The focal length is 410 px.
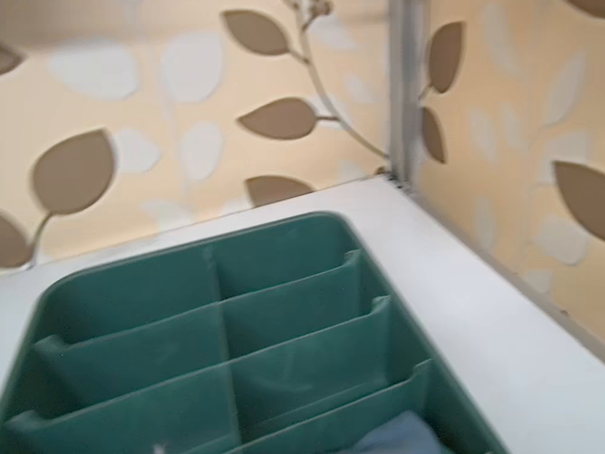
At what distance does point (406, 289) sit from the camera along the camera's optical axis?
0.392 meters

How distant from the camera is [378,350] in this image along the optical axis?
291mm

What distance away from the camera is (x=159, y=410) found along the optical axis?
26.1 centimetres

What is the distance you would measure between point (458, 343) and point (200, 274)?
227mm

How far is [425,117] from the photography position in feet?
1.922

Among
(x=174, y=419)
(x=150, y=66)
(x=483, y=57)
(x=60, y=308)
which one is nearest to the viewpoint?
(x=174, y=419)

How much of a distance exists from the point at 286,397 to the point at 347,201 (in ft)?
1.057

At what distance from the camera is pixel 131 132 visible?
0.534 m

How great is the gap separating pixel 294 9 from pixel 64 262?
395 mm

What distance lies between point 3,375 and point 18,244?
0.205 m

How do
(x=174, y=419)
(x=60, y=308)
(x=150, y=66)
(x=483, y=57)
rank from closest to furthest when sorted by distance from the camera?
(x=174, y=419), (x=60, y=308), (x=483, y=57), (x=150, y=66)

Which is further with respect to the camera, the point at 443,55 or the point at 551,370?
the point at 443,55

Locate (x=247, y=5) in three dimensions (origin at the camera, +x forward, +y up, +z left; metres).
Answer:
(0.513, 0.240, 0.058)

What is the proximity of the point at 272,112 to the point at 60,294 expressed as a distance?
336 mm

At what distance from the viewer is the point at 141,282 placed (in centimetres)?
34.9

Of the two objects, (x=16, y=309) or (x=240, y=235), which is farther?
(x=16, y=309)

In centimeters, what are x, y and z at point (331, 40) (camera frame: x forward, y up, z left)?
(55.4, 22.8, -4.4)

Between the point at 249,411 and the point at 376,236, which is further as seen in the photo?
the point at 376,236

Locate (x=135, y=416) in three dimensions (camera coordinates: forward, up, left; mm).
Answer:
(260, -109, 99)

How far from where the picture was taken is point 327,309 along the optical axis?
338mm

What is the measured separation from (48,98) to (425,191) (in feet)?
1.601

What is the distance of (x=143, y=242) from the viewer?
541 mm

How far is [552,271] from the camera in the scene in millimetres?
403
